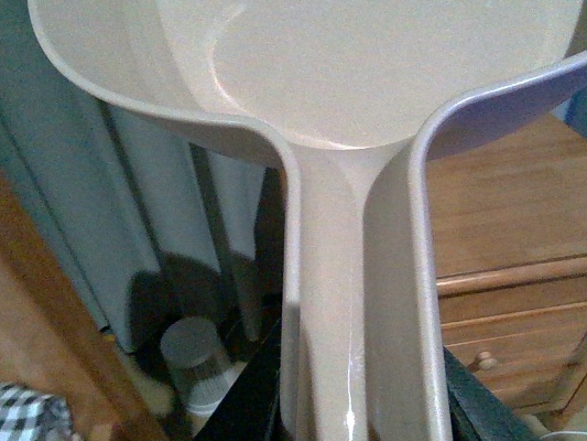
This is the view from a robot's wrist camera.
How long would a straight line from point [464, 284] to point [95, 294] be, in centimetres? Somewhere around 71.1 centimetres.
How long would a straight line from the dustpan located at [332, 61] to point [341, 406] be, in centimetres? Somewhere around 13.3 centimetres.
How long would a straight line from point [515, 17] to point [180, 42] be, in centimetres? Somewhere around 13.2 centimetres.
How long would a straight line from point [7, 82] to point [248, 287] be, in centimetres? Somewhere around 52.5 centimetres.
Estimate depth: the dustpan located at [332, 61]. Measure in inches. Around 6.8 inches.
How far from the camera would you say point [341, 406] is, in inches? Roughly 3.3 inches.
